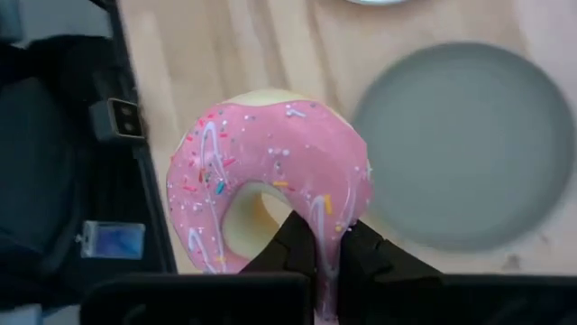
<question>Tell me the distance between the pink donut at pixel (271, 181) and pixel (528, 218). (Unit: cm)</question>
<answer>approximately 28.1 centimetres</answer>
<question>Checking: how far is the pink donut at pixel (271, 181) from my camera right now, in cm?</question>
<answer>approximately 9.0 centimetres</answer>
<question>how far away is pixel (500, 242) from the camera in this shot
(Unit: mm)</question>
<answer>approximately 263 millimetres</answer>
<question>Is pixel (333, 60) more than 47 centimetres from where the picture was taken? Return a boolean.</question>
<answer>false</answer>
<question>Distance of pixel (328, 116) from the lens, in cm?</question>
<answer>approximately 9.0 centimetres</answer>
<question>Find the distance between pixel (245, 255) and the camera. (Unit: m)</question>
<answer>approximately 0.109 metres</answer>
